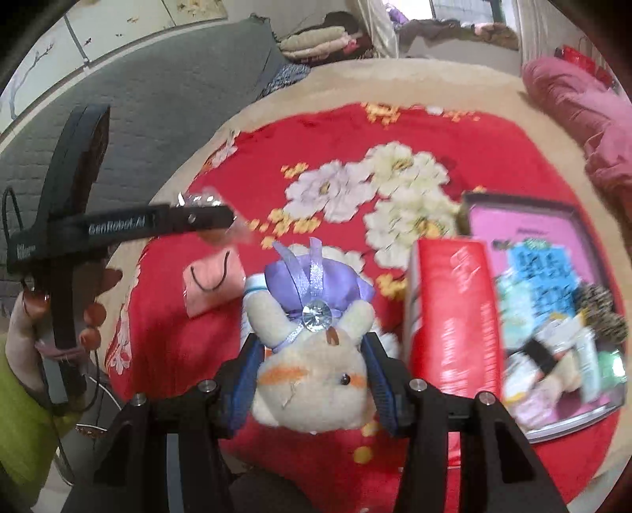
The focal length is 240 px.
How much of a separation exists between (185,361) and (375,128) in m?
0.577

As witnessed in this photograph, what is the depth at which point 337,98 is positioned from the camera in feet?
2.229

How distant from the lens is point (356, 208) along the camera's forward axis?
0.350 meters

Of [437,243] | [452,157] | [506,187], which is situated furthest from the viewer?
[452,157]

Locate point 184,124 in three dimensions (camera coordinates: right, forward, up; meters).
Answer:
(-0.507, 0.712, 0.594)

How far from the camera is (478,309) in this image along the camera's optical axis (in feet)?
0.474

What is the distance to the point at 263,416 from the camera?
3.67 inches

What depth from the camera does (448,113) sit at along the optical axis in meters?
0.429

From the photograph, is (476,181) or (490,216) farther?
(476,181)

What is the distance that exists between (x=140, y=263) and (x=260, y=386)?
1.537ft

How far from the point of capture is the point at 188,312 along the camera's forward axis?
0.303 meters

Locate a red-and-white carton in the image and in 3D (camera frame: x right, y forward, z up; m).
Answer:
(450, 316), at (0.096, 0.149, -0.028)

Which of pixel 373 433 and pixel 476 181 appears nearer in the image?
pixel 373 433

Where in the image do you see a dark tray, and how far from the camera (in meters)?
[466,209], 0.256 meters

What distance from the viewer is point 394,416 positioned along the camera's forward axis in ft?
0.222

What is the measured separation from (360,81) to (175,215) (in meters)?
1.077

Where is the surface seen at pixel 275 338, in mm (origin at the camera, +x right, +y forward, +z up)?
(-18, 108, -29)

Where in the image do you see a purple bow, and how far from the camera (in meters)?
(284, 287), 0.120 meters

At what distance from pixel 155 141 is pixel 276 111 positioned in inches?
17.89

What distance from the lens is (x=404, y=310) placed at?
0.245 m
